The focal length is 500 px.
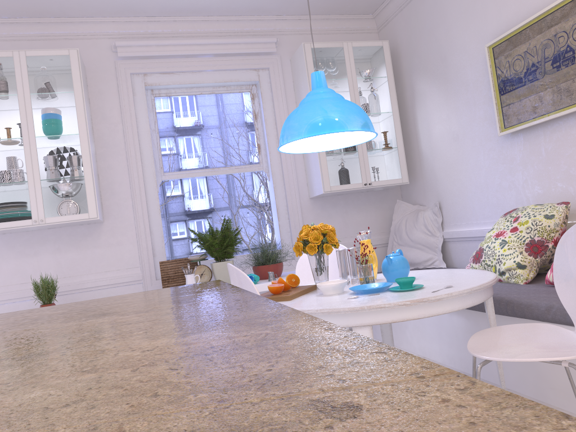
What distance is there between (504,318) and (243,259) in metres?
2.44

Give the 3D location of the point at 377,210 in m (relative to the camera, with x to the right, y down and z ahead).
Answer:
(0.86, -0.06, 4.78)

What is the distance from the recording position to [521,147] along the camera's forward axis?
10.7 feet

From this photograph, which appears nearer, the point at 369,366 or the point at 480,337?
the point at 369,366

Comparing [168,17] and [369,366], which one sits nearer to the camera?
[369,366]

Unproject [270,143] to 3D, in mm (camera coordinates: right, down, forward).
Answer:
(-163, -669, 4582)

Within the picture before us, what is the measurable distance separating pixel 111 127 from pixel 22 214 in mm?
1032

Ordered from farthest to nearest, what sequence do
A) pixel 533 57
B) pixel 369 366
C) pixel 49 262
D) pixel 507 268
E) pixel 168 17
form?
pixel 168 17, pixel 49 262, pixel 533 57, pixel 507 268, pixel 369 366

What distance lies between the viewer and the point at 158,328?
593mm

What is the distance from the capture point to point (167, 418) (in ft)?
0.89

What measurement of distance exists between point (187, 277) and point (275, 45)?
234cm

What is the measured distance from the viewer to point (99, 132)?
4.16 m

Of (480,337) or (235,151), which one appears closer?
(480,337)

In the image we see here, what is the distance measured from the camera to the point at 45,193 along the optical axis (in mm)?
3650

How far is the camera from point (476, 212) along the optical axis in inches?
150

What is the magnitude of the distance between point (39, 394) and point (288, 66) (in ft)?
14.9

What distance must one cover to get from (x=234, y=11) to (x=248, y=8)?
0.43 feet

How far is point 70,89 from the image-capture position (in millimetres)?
3746

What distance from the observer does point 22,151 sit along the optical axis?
3.63 meters

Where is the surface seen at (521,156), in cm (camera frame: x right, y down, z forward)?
(154, -39, 328)

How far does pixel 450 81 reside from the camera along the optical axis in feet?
12.8

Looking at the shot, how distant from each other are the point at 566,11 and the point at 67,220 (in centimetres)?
349

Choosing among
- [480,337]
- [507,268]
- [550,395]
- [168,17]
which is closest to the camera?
[480,337]
